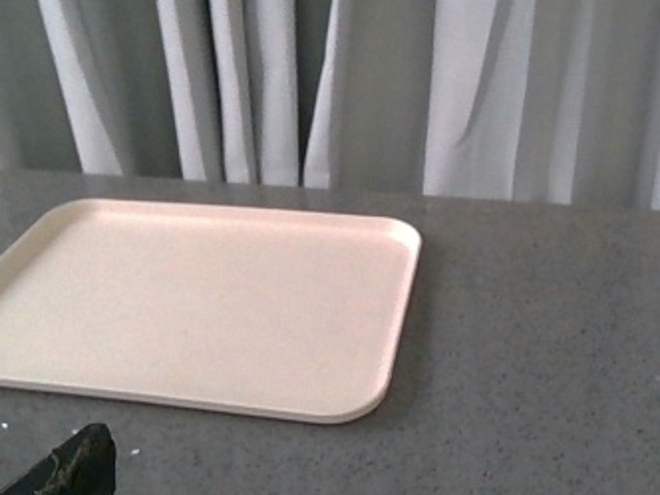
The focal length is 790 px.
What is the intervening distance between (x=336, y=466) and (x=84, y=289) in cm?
25.8

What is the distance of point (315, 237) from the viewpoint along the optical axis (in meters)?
0.632

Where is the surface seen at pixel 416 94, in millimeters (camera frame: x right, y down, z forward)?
(73, -127, 662)

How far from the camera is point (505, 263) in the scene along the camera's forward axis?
0.589m

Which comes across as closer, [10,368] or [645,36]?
[10,368]

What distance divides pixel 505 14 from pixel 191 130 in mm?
293

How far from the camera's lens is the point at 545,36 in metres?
0.573

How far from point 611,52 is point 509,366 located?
10.41 inches

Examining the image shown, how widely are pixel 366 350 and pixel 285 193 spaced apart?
23.9 centimetres

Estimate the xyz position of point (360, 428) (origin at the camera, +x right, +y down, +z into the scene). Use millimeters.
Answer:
(18, 102, 443)

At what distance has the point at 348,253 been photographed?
1.994 feet

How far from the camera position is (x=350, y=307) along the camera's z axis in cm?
54.6

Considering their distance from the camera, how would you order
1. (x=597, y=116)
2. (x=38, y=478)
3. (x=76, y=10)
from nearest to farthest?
(x=38, y=478)
(x=597, y=116)
(x=76, y=10)

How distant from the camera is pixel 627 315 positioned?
523 mm

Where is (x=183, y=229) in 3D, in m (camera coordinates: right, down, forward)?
(-0.118, -0.014, 0.654)

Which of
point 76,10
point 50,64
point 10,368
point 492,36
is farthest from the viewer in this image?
point 50,64

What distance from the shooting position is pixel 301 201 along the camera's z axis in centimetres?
69.1

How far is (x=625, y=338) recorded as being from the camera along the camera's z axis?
50.2cm

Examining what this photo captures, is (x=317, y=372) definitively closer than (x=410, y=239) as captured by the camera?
Yes

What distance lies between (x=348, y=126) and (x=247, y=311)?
0.682ft

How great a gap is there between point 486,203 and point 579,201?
0.078 m

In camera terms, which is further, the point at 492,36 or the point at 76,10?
the point at 76,10

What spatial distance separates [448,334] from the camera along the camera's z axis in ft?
1.690
